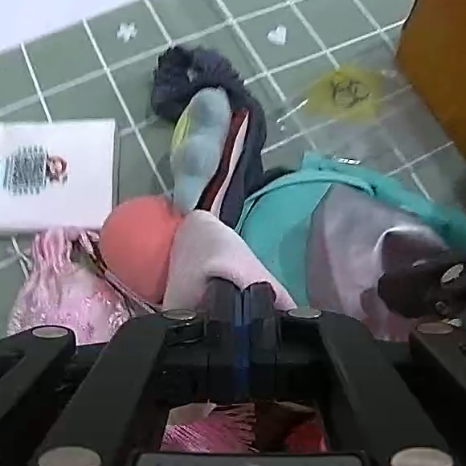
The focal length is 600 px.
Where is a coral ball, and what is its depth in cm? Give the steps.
Pixel: (141, 236)
Opposite edges: (125, 287), (149, 196)
Size in pixels = sqrt((149 - 125)^2 + (287 - 196)^2) = 94 px
True size: about 4.7 cm
Depth = focal length * true size / size in pixels = 600 * 4.7 / 94 = 30.0 cm
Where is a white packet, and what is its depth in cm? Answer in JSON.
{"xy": [36, 176], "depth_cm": 32.5}
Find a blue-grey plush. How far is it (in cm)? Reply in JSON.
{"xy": [201, 144], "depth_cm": 28.6}
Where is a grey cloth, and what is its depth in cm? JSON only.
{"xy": [349, 244], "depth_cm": 25.3}
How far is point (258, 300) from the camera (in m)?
0.123
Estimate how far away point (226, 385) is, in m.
0.106
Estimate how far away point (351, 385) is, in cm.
7.8
